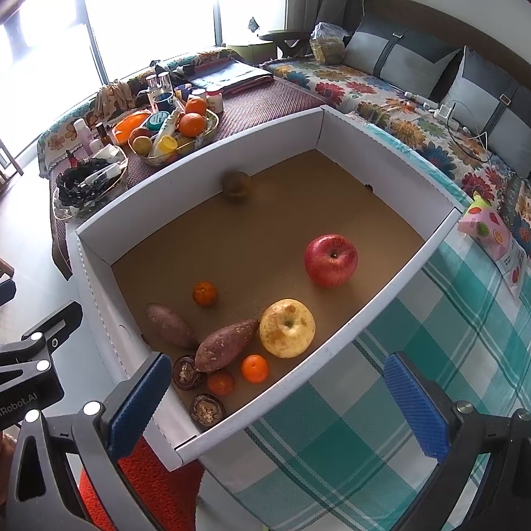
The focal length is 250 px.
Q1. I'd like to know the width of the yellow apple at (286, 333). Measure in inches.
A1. Approximately 2.4 in.

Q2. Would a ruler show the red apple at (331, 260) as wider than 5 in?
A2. no

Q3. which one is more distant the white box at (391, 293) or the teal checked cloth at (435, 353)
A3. The teal checked cloth is farther.

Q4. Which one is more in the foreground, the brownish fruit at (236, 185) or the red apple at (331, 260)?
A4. The red apple is closer.

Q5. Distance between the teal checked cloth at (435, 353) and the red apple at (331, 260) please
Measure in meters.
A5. approx 0.213 m

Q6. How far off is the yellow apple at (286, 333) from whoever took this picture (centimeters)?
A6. Depth: 26.3 cm.

